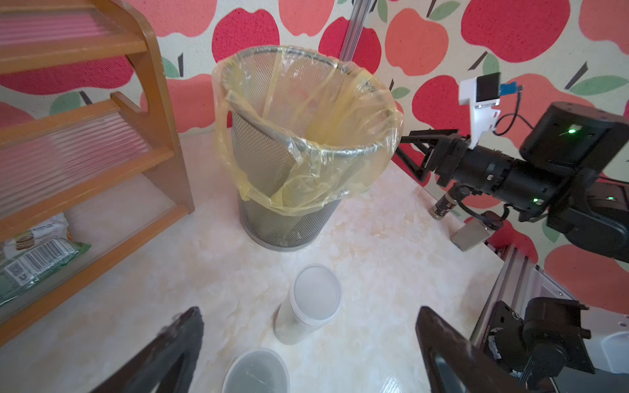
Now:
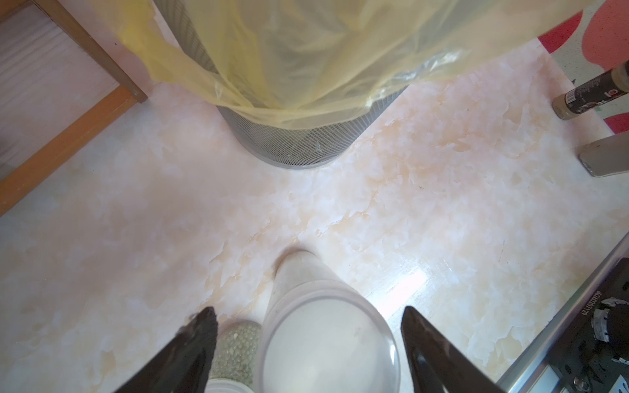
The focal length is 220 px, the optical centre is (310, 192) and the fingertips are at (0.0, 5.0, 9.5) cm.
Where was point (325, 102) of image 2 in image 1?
[309, 204]
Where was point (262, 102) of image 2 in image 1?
[287, 204]
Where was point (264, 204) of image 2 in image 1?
[264, 274]
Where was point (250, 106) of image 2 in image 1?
[282, 206]
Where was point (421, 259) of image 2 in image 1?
[371, 309]
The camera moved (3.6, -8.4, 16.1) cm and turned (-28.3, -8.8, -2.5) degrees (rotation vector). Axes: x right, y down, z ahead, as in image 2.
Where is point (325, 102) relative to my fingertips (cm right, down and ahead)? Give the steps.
In image 1: (309, 204)
Lens distortion: small
With the camera's turn undone = (309, 204) rotated by (28.3, 8.8, 2.5) degrees = (347, 89)
Parallax in x = 347 - 325 = 22 px
Pixels from centre = 347 - 310 = 37 px
Depth = (focal length * move right - pixels from centre * move ahead) / parallax = (220 * 3.6 - 37 * 16.1) / 22 = (792 - 595.7) / 22 = 196.3 / 22 = 8.9 cm
Right of the camera ~ 0.6 cm
Down from the camera ~ -3.4 cm
Offset = (right, down, depth) - fingertips = (0.6, -3.4, 8.9) - (0.0, 5.0, 9.5) = (0.6, -8.4, -0.6) cm
Between the fingers? no
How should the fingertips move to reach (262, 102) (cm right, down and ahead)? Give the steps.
In image 1: (287, 204)
Lens distortion: small
With the camera's turn undone = (287, 204) rotated by (28.3, 8.8, 2.5) degrees = (323, 88)
Parallax in x = 323 - 262 = 61 px
Pixels from centre = 323 - 310 = 13 px
Depth = (focal length * move right - pixels from centre * move ahead) / parallax = (220 * 3.6 - 13 * 16.1) / 61 = (792 - 209.3) / 61 = 582.7 / 61 = 9.6 cm
Right of the camera ~ -2.1 cm
Down from the camera ~ -3.7 cm
Offset = (right, down, depth) - fingertips = (-2.1, -3.7, 9.6) - (0.0, 5.0, 9.5) = (-2.1, -8.7, 0.1) cm
Between the fingers? no
